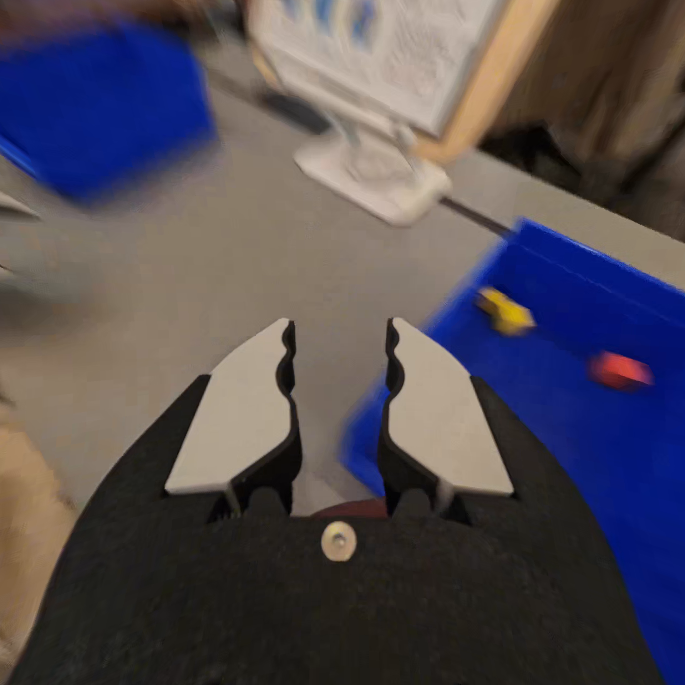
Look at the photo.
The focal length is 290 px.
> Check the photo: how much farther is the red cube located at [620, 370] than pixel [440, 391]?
roughly 206mm
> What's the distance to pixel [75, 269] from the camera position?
roughly 373mm
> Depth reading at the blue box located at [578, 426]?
roughly 290mm
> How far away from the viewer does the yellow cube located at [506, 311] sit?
roughly 329mm
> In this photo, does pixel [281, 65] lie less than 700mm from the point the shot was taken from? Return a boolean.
true
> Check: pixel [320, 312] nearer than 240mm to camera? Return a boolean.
false
